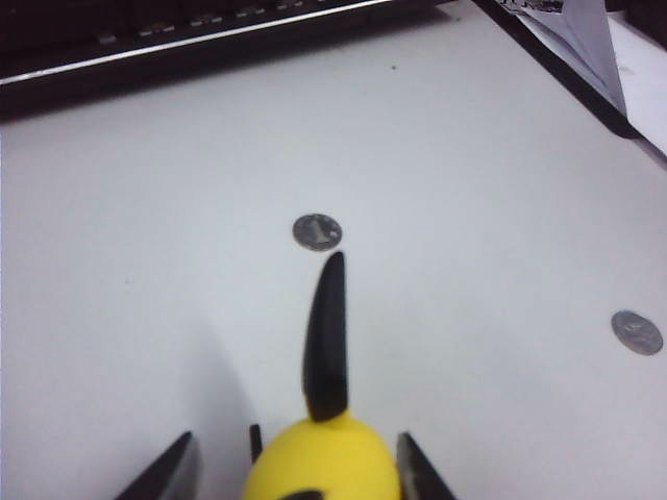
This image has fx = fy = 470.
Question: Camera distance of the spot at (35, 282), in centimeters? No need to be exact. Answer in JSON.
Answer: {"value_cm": 14}

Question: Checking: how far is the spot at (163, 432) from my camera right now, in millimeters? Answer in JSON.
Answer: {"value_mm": 121}

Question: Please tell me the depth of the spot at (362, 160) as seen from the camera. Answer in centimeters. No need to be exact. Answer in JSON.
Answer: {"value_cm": 21}

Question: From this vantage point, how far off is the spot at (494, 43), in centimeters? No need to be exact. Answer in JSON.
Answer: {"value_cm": 32}

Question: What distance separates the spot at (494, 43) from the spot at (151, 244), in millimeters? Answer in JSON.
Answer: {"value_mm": 269}

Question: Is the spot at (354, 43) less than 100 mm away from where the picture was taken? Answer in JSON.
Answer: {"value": false}

